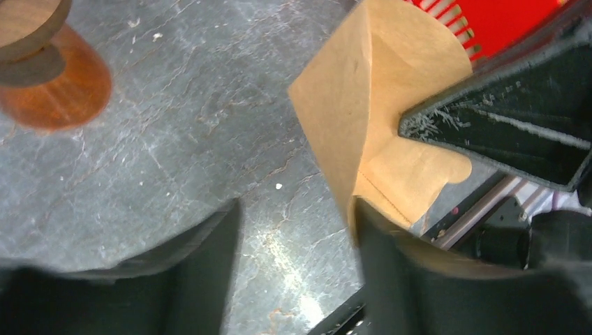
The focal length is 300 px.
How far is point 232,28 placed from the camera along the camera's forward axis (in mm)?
345

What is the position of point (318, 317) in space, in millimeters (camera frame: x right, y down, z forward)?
(19, 161, 324)

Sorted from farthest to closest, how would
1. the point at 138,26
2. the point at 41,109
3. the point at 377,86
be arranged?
1. the point at 138,26
2. the point at 41,109
3. the point at 377,86

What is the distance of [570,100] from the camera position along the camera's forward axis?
0.118m

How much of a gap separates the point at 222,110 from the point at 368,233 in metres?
0.254

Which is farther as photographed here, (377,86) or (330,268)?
(330,268)

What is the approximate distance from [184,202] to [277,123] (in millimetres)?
131

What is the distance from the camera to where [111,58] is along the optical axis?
294mm

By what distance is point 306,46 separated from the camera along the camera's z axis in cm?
37.7

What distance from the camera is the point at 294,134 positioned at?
0.351 metres

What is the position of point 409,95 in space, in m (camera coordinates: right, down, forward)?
(0.055, -0.037, 0.152)

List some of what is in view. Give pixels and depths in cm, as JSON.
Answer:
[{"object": "filter", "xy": [378, 105], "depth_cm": 15.4}]

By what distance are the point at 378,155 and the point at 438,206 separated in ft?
0.974

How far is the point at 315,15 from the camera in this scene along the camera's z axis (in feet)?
1.281

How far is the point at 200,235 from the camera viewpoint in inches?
3.75

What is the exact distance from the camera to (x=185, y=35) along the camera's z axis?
0.324 metres

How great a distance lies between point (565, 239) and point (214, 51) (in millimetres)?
417

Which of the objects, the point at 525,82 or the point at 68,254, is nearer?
the point at 525,82
